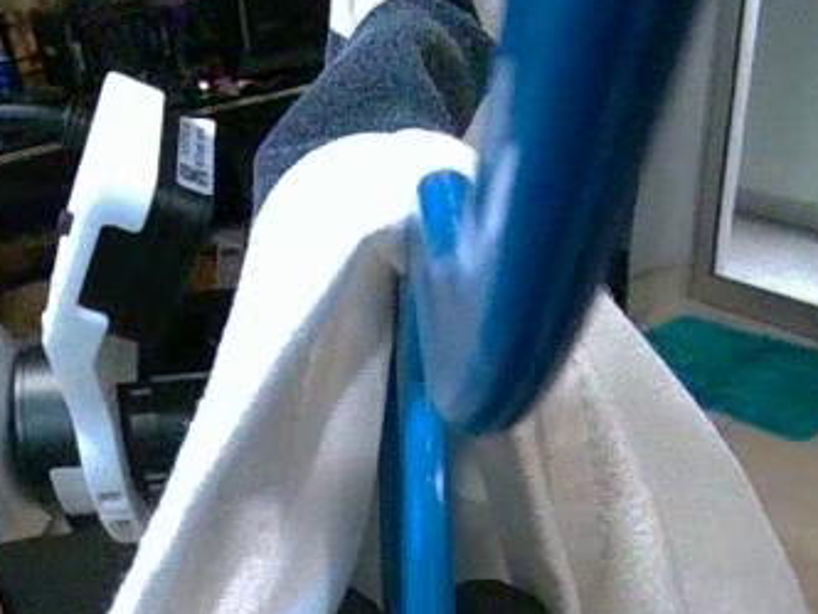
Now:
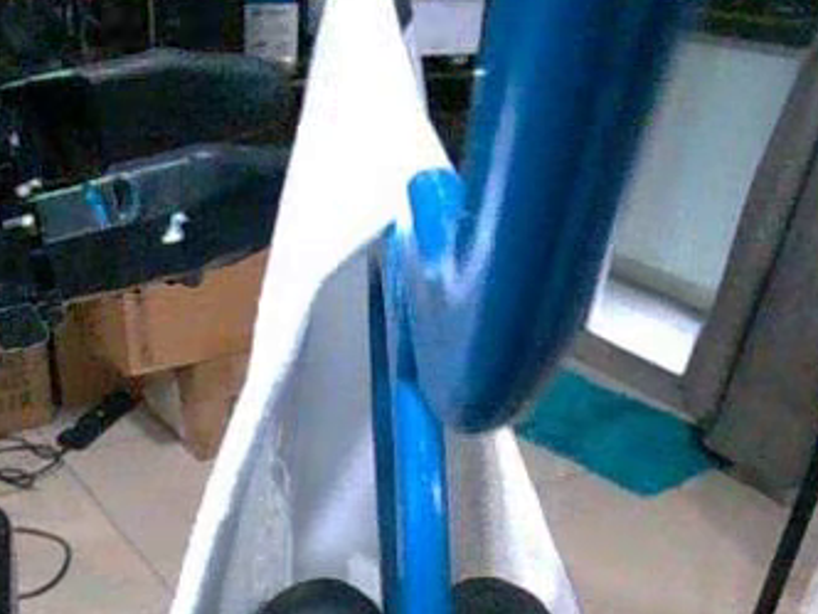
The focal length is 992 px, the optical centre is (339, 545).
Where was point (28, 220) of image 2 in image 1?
moved
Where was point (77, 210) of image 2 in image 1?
moved
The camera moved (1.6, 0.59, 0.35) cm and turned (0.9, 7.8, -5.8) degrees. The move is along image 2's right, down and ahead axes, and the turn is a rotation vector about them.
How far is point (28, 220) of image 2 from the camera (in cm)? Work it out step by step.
In image 1: it moved, so can't triangulate
Depth: about 20.6 cm
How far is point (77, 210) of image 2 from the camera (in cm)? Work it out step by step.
In image 1: it moved, so can't triangulate
Depth: about 20.6 cm
